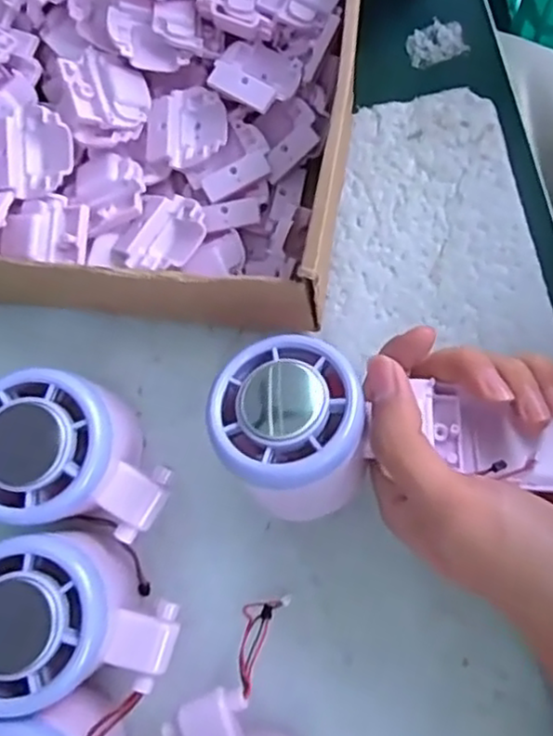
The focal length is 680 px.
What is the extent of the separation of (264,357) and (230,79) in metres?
0.128

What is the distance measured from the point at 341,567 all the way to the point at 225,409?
9.6 centimetres

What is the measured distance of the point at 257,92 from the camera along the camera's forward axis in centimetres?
28.7

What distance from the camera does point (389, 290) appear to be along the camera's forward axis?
0.311 m

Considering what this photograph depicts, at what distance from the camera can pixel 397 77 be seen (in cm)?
32.8

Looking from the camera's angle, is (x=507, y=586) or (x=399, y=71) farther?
(x=399, y=71)

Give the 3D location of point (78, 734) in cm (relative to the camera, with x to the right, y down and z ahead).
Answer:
(-6.4, 12.1, 26.1)

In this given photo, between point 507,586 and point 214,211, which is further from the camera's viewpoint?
point 214,211

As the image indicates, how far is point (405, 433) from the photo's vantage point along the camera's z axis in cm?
23.4

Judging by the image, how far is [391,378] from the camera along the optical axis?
0.240m

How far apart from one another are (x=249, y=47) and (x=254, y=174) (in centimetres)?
6.1

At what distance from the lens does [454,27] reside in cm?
32.9

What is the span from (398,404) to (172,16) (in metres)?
0.196

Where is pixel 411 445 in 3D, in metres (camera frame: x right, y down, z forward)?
(0.047, 0.025, 0.232)

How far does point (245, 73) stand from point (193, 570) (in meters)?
0.213

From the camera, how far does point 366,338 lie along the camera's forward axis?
30.9cm

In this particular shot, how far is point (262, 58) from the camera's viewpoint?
0.299m

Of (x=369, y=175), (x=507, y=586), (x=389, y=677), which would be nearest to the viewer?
(x=507, y=586)

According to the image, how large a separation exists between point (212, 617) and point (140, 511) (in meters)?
0.057

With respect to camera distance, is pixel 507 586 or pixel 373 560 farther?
pixel 373 560

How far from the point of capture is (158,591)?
0.301 metres

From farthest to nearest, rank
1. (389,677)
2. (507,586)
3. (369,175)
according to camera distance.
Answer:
(369,175) → (389,677) → (507,586)

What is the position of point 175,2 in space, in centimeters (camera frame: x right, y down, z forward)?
(-4.3, -16.2, 28.8)
